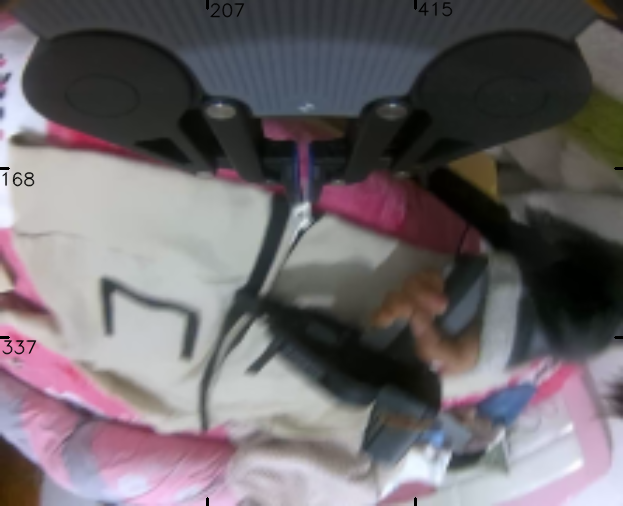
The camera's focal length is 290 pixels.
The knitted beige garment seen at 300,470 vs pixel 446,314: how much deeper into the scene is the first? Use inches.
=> 12.2
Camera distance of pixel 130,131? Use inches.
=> 2.3
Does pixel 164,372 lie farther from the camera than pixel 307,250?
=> yes
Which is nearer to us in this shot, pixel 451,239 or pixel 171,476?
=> pixel 451,239
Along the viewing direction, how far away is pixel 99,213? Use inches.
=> 7.1
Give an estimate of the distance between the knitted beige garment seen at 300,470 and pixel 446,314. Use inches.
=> 20.5
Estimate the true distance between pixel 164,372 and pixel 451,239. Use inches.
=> 16.1
